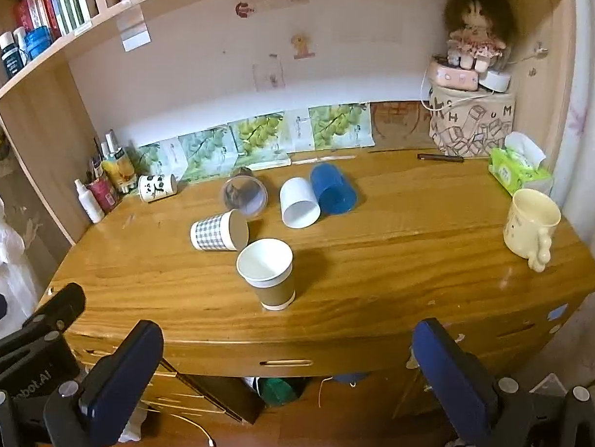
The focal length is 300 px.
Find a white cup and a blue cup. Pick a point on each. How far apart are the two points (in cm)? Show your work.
White cup: pixel (298, 203), depth ≈ 50.6 cm
Blue cup: pixel (334, 189), depth ≈ 51.2 cm
Gap across the image ≈ 6.7 cm
Depth gap = 51.2 − 50.6 = 0.6 cm
Straight-line distance = √(gap across the image² + depth gap²) = √(6.7² + 0.6²) = 6.7 cm
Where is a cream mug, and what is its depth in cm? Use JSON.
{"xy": [529, 229], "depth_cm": 34.2}
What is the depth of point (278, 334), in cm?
38.9
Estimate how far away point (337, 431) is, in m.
0.86
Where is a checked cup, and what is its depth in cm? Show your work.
Pixel: (219, 232)
Edge pixels: (190, 230), (248, 230)
Span in the image = 248 − 190 = 58 px
Physical span ≈ 10.2 cm
Depth = focal length × physical span ÷ span in the image = 300 × 10.2 ÷ 58 = 52.8 cm
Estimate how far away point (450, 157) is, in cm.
60.5
